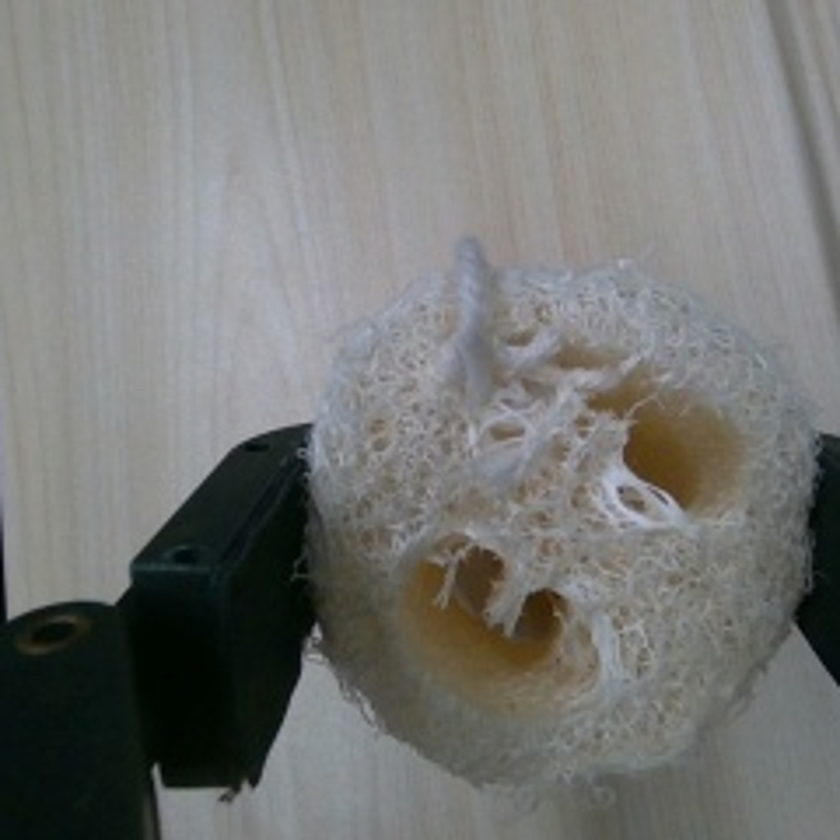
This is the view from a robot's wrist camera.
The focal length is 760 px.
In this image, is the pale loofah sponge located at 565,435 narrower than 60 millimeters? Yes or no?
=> Yes.
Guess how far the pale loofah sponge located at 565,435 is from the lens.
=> That's 7.1 centimeters.
